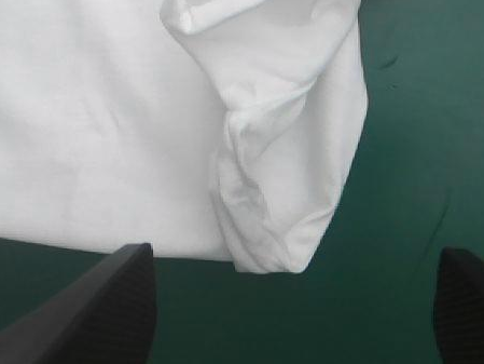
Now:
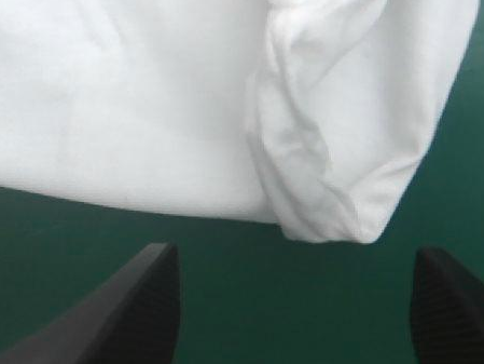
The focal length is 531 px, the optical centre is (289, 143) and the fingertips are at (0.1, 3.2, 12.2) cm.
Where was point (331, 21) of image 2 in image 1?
[266, 118]
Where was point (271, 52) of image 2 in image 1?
[227, 137]
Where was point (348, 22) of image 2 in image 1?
[278, 118]
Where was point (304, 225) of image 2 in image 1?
[250, 257]
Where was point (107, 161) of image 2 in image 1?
[102, 217]
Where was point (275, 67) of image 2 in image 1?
[230, 146]
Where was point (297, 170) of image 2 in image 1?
[245, 215]
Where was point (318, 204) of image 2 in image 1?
[260, 241]
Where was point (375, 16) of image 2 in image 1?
[296, 114]
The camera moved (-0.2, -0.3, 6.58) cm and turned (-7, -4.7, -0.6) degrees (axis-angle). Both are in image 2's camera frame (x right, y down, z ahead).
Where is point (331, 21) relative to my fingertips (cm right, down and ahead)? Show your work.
Same point in image 1: (266, 118)
Lens distortion: small
Without the rotation = (266, 118) rotated by (7, 4.7, 0.6) degrees = (310, 52)
Shift in y = 52 − 21 = 31 px
Pixels from centre = 52 − 143 = -91 px
Depth = (focal length × move down − pixels from centre × move ahead) / shift = (531 × (-0.3) − (-91) × 6.58) / 31 = (-159.3 − (-598.78)) / 31 = 439.48 / 31 = 14.2 cm
Right of the camera = (x − centre x) × depth / focal length = (331 − 289) × 14.2 / 531 = 1.1 cm
Down from the camera = (y − centre y) × depth / focal length = (21 − 143) × 14.2 / 531 = -3.3 cm
Offset = (right, down, depth) − fingertips = (1.1, -3.3, 14.2) − (0.1, 3.2, 12.2) = (1.0, -6.5, 2.0) cm
Between the fingers? no
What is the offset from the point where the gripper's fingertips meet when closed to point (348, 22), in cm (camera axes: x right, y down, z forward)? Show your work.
Same point in image 1: (278, 118)
Lens distortion: small
Without the rotation = (278, 118) rotated by (7, 4.7, 0.6) degrees = (322, 52)
Shift in y = 52 − 22 = 30 px
Pixels from centre = 52 − 143 = -91 px
Depth = (focal length × move down − pixels from centre × move ahead) / shift = (531 × (-0.3) − (-91) × 6.58) / 30 = (-159.3 − (-598.78)) / 30 = 439.48 / 30 = 14.6 cm
Right of the camera = (x − centre x) × depth / focal length = (348 − 289) × 14.6 / 531 = 1.6 cm
Down from the camera = (y − centre y) × depth / focal length = (22 − 143) × 14.6 / 531 = -3.3 cm
Offset = (right, down, depth) − fingertips = (1.6, -3.3, 14.6) − (0.1, 3.2, 12.2) = (1.5, -6.5, 2.4) cm
Between the fingers? no
